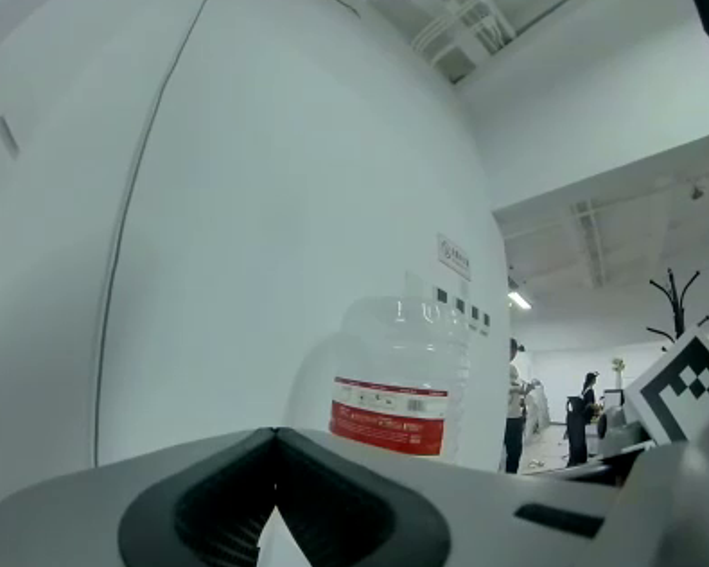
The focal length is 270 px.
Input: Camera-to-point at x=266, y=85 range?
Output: About 61.2 cm
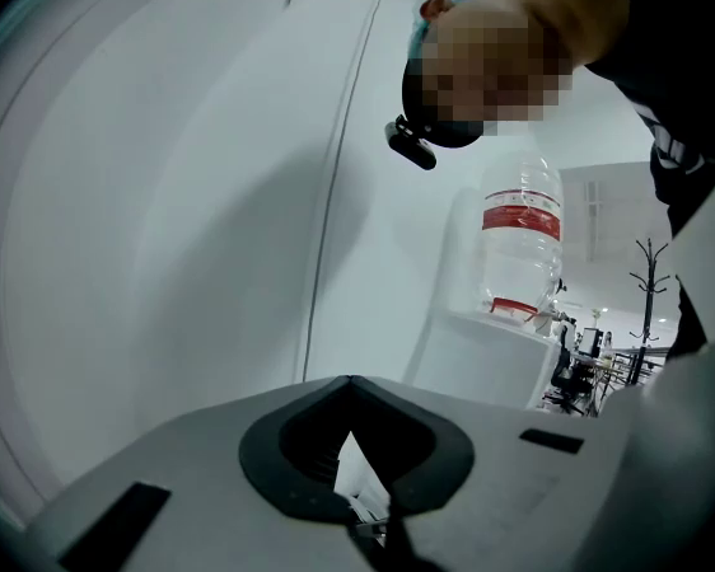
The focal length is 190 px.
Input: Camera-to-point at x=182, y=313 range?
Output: About 22.6 cm
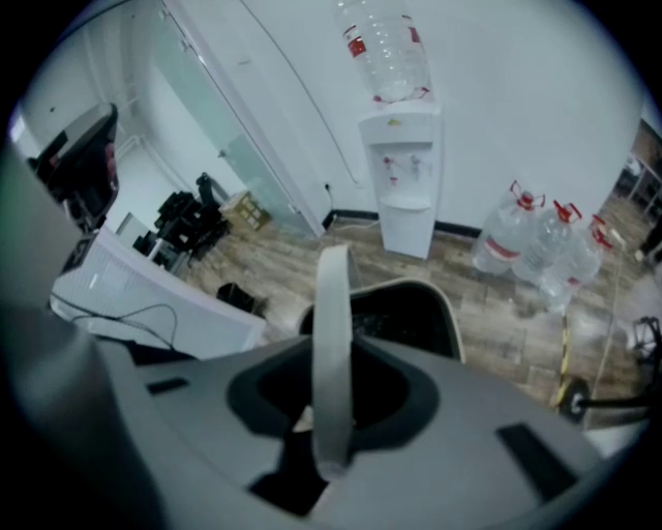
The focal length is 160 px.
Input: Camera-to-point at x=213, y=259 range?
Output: About 212.0 cm
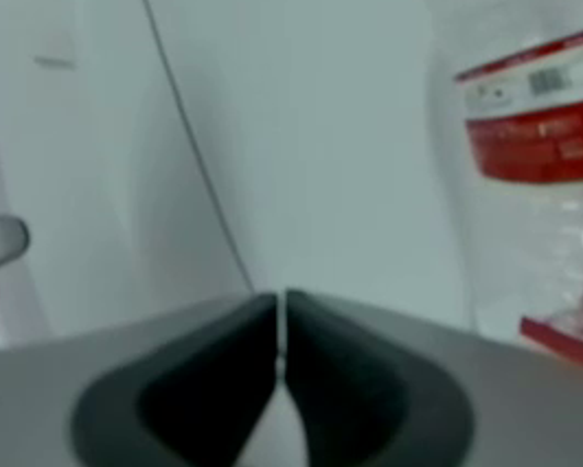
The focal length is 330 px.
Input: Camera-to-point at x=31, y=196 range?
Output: About 47.6 cm
